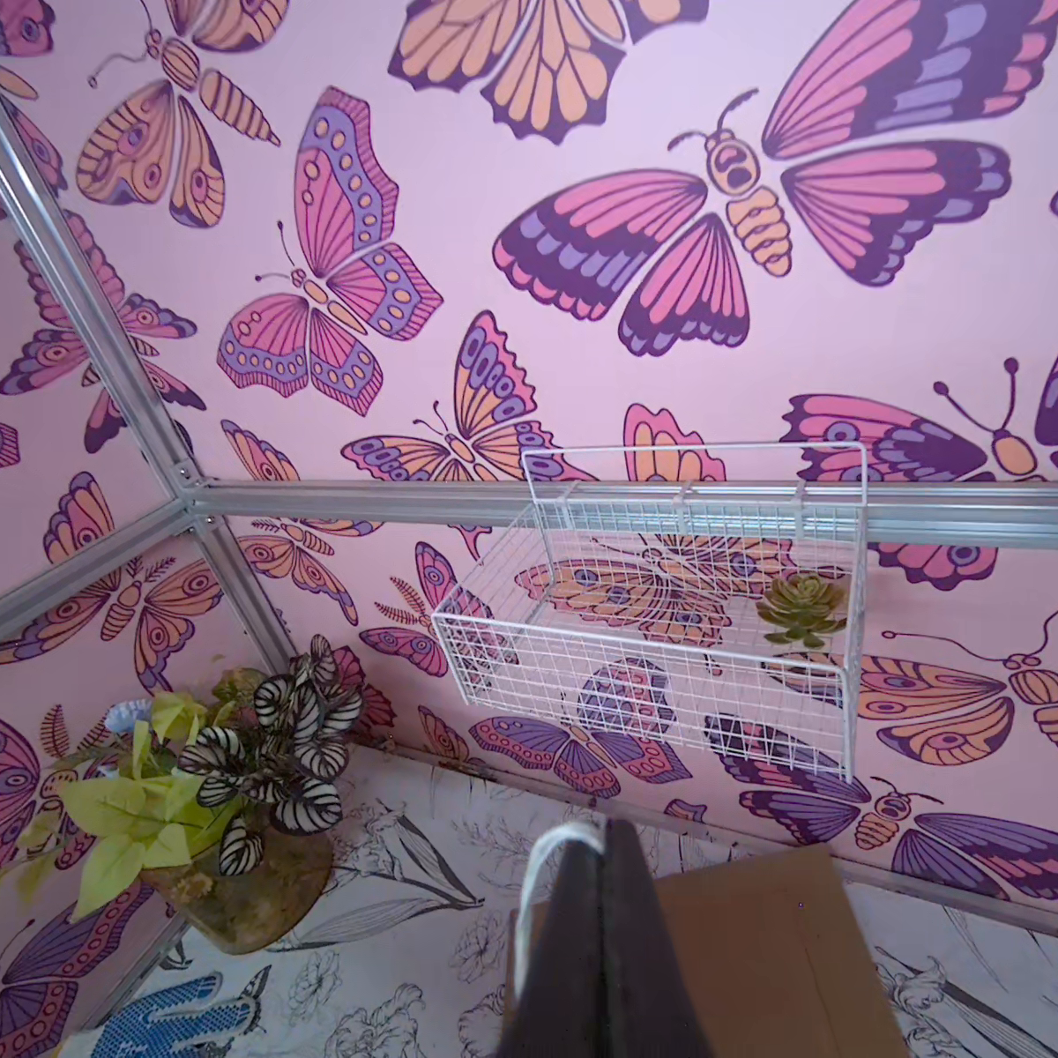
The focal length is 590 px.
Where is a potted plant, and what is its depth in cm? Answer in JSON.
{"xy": [212, 806], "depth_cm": 53.4}
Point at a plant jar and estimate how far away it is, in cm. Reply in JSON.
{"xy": [247, 909], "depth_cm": 64.3}
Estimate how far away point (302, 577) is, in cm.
78.2
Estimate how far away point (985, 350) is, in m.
0.371
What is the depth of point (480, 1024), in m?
0.556
